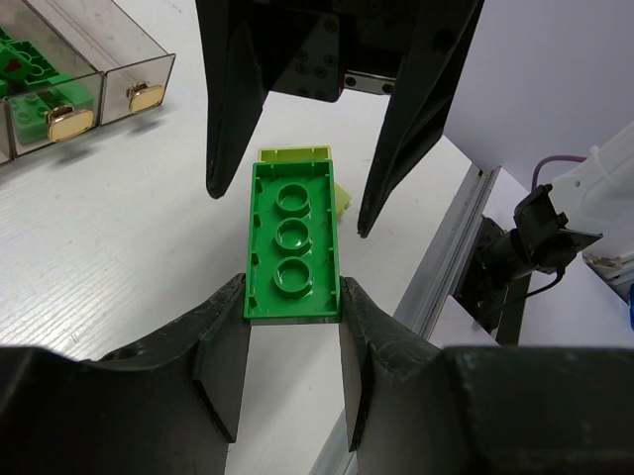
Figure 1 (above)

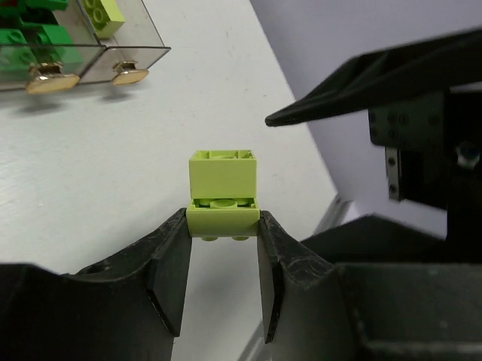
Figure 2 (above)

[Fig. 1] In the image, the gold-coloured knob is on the left.
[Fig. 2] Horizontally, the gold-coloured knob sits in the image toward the left.
